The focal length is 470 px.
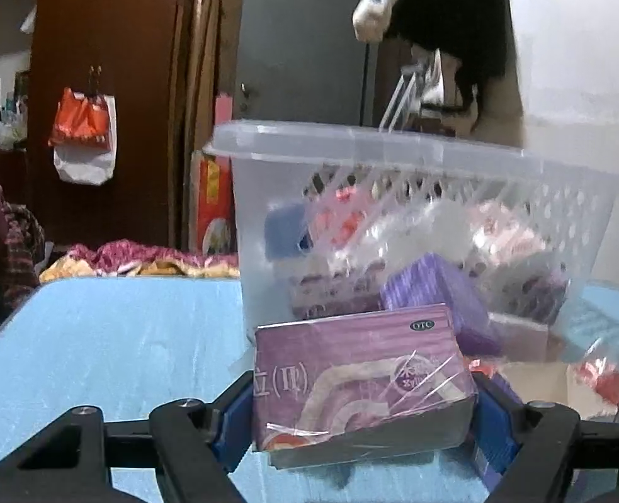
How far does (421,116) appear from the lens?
5.759ft

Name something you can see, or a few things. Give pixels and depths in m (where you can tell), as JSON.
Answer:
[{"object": "blue table", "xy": [112, 332], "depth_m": 0.282}, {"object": "clear basket", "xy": [414, 200]}, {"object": "purple box", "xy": [360, 381]}]

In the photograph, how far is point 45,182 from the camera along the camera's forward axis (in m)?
2.148

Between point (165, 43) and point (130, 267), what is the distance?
4.864 ft

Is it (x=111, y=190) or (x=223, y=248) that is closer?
(x=111, y=190)

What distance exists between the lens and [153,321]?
30.3 cm

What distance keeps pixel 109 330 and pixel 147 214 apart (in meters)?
2.154

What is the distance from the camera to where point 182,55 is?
2265 millimetres

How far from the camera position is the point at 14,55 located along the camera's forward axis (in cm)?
230.2

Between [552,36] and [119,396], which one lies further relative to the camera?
[552,36]

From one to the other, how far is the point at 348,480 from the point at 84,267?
1.096m

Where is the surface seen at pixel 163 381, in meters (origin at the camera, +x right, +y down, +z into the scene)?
(-0.079, 0.067, 0.234)

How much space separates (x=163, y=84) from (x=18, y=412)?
7.365 ft

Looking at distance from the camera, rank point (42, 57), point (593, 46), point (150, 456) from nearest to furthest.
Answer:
1. point (150, 456)
2. point (593, 46)
3. point (42, 57)

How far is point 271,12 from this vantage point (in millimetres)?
2445

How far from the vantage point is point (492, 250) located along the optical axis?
27.0 cm

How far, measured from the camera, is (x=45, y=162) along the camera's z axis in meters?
2.127

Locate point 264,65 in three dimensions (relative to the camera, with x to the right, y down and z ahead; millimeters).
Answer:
(-274, -1064, 2532)
